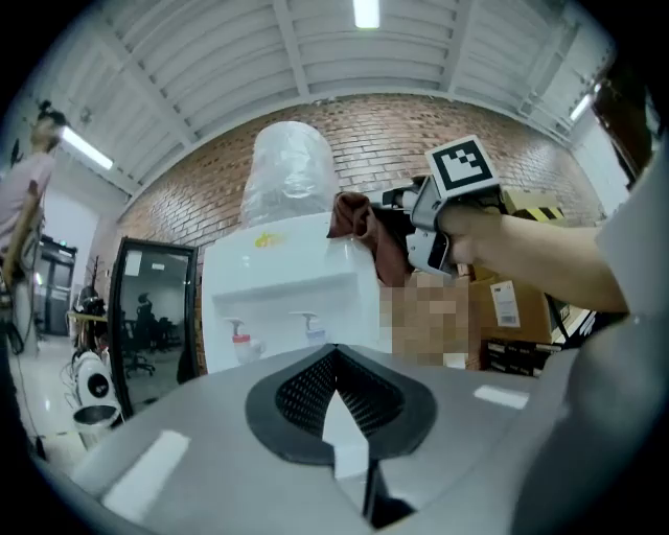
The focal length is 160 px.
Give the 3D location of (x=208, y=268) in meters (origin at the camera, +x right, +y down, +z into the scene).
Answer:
(-0.222, 0.004, 0.237)

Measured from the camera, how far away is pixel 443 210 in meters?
0.148

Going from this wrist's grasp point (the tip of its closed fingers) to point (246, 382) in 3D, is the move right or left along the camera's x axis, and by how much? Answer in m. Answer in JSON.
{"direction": "left", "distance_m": 0.048}

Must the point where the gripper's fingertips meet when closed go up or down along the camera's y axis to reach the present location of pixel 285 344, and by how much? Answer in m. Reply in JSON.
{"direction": "down", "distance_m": 0.070}

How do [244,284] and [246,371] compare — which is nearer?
[246,371]

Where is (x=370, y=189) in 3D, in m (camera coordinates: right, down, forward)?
(0.180, -0.376, 0.725)

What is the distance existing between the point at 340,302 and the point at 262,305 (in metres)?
0.128

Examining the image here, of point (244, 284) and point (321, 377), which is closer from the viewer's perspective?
point (321, 377)

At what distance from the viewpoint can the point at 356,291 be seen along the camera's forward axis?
215mm

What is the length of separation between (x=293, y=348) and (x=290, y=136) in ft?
1.664

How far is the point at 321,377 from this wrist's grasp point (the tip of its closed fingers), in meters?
0.034

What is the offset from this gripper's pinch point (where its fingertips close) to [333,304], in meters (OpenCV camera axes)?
(-0.008, 0.006, 0.127)

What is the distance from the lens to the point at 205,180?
0.942 m

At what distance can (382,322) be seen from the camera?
0.198 meters

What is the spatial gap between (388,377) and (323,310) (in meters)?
0.178

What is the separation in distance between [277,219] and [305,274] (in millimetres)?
165

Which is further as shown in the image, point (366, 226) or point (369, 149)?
point (369, 149)

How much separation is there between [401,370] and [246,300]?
10.19 inches

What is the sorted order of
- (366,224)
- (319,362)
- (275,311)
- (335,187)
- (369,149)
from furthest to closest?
(369,149)
(335,187)
(275,311)
(366,224)
(319,362)

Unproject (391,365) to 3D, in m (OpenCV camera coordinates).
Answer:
(0.032, 0.056, 0.076)

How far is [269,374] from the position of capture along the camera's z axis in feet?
0.214

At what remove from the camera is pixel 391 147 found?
31.14 inches

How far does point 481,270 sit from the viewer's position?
476 mm

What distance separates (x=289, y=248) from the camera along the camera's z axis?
229 mm

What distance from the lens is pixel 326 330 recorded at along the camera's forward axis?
228 mm

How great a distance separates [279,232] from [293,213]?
0.096 m

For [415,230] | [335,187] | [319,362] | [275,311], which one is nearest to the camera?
[319,362]
